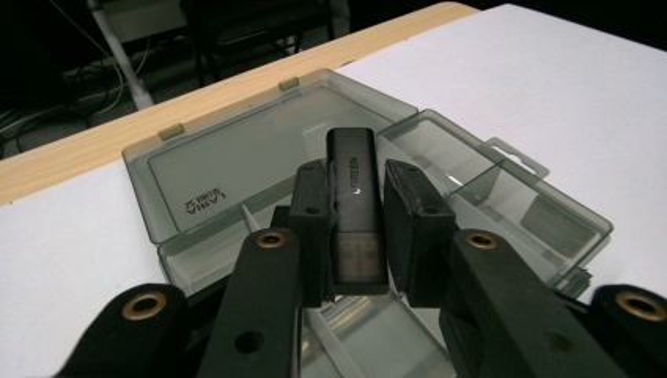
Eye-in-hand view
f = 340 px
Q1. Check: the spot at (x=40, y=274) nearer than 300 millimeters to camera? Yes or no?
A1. Yes

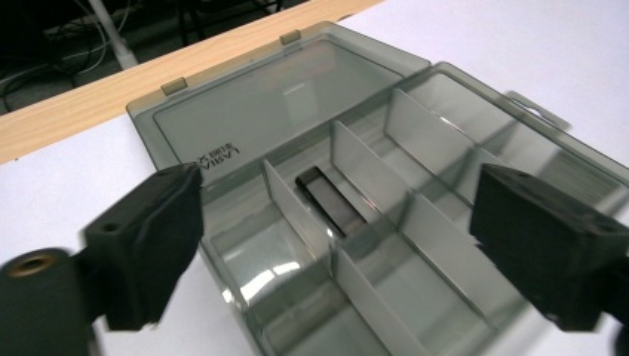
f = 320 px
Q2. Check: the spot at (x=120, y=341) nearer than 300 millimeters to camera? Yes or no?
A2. Yes

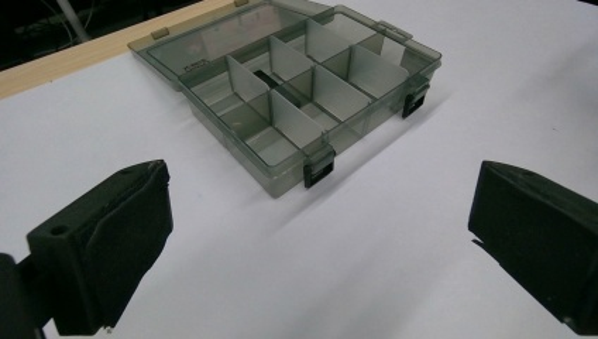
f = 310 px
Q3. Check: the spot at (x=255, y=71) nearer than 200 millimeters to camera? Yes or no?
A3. No

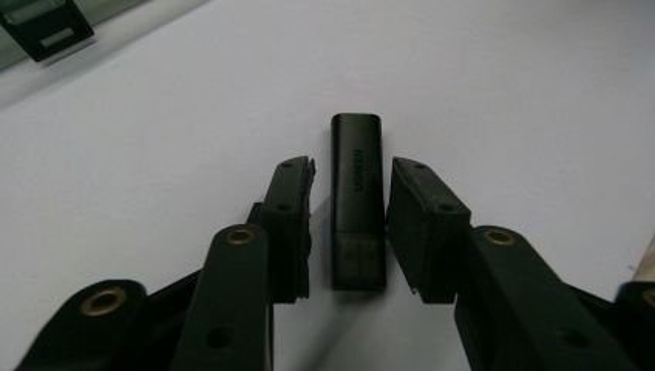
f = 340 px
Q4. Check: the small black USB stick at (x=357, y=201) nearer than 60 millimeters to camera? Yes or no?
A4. No

